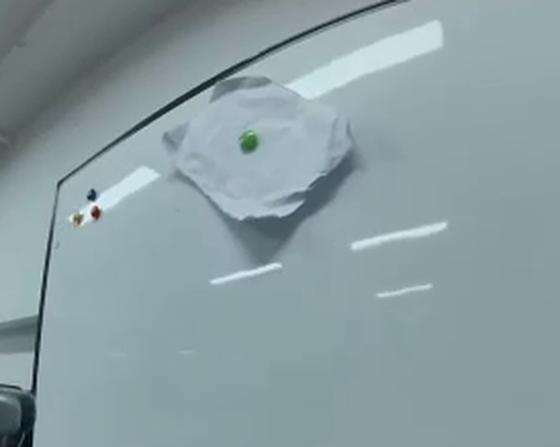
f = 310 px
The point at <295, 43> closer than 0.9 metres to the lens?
yes
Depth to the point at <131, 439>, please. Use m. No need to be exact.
0.34 metres
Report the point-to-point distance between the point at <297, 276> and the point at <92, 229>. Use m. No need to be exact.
0.45 metres
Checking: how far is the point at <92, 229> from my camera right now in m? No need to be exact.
0.57 metres
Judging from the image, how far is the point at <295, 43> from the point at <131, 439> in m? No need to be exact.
0.71 metres
